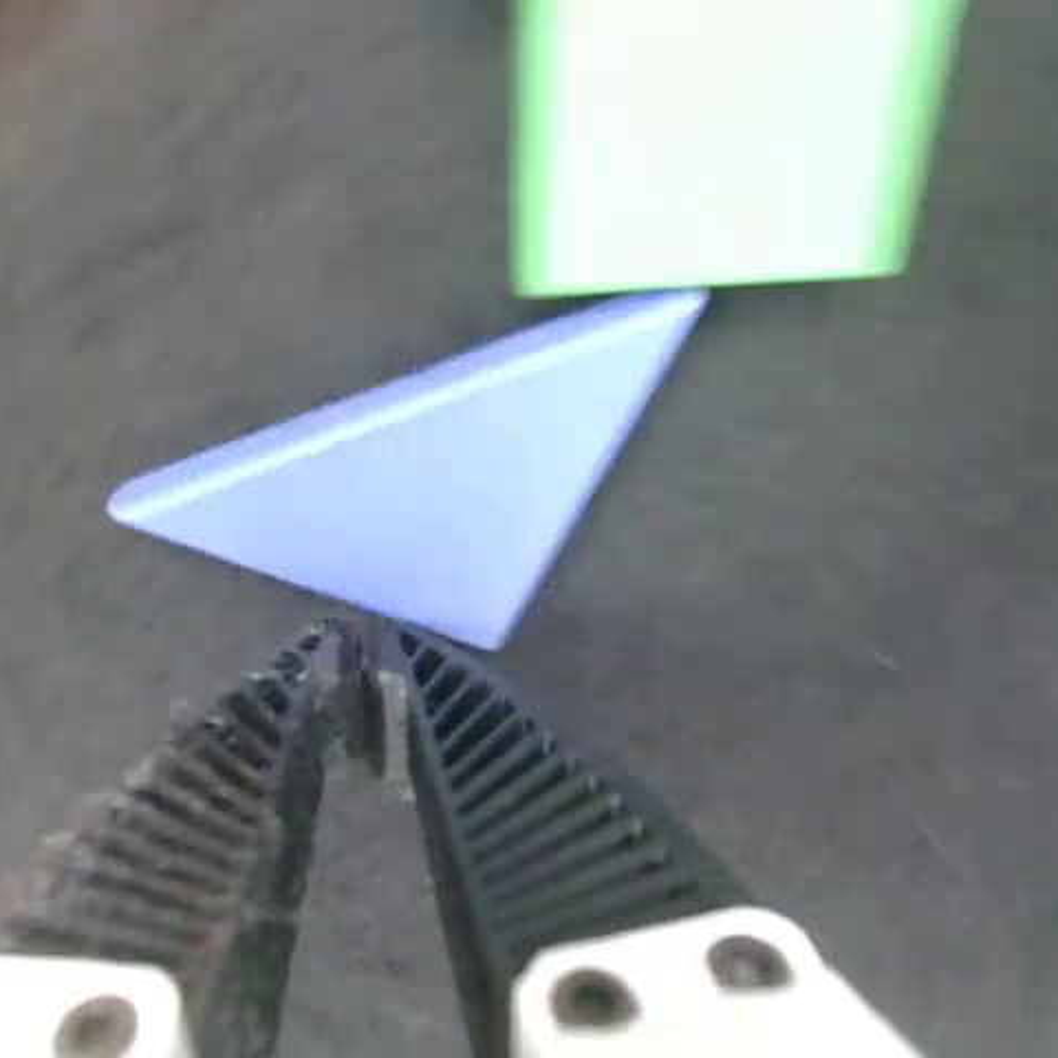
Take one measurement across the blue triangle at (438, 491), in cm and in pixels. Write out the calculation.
True span ~ 3.5 cm
Edges: (396, 379), (498, 647)
Span in pixels = sqrt((498 - 396)**2 + (647 - 379)**2) = 287 px
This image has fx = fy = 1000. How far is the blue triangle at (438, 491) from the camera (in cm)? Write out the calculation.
Distance from the camera = focal length * true span / span in pixels = 1000 * 3.5 / 287 = 12.2 cm
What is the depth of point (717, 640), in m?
0.133
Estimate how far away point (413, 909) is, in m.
0.149
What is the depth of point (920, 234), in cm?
11.2
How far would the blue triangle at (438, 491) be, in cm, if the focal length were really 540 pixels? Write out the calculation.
Distance from the camera = focal length * true span / span in pixels = 540 * 3.5 / 287 = 6.6 cm
